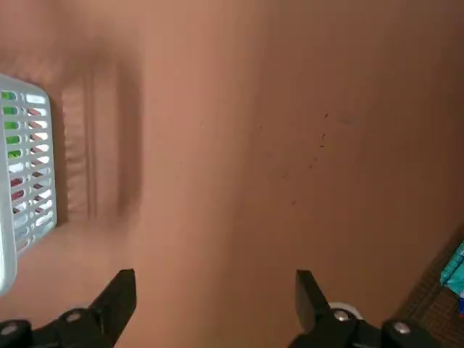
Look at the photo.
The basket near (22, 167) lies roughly 14.8 inches from the fingertips.
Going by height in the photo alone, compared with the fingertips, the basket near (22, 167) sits higher.
